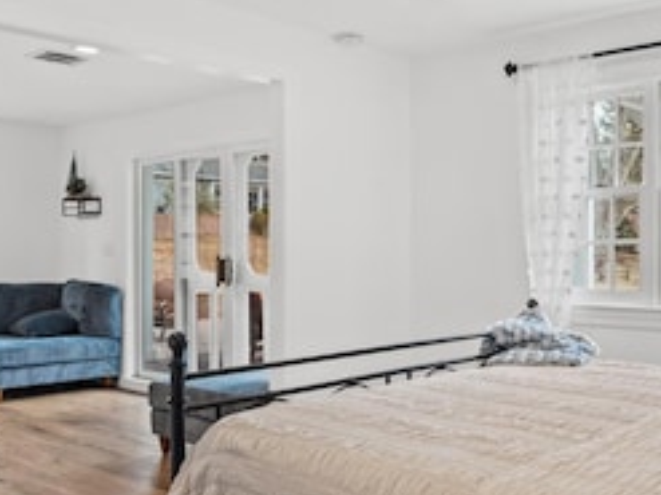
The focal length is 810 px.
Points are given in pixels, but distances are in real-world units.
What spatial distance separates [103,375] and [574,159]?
518 cm

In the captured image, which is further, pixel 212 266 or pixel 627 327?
pixel 212 266

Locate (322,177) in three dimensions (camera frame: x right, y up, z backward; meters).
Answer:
(-0.01, 0.41, -4.97)

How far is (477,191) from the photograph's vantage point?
4.95 m

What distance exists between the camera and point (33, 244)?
29.8ft

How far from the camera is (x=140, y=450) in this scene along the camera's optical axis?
18.4 feet

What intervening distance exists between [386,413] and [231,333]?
15.9 feet

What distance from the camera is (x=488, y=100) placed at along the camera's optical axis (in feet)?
16.1

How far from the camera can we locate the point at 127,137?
8.12 metres

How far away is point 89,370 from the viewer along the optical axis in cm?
789

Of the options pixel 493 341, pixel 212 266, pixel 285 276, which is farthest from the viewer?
pixel 212 266

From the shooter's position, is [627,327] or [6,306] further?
[6,306]

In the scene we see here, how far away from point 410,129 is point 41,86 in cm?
315

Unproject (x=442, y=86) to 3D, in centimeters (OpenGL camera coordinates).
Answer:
(74, 103, -519)

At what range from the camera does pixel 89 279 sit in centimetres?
863

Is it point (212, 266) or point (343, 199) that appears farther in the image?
point (212, 266)

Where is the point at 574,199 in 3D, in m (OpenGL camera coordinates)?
(1.34, 0.27, -4.29)

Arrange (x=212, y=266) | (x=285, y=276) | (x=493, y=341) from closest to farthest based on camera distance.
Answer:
(x=493, y=341) → (x=285, y=276) → (x=212, y=266)

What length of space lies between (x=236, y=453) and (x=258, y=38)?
300cm

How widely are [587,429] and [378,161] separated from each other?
3.33 metres

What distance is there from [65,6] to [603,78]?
260 centimetres

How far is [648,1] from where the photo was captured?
3.89 m

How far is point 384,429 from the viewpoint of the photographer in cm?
215
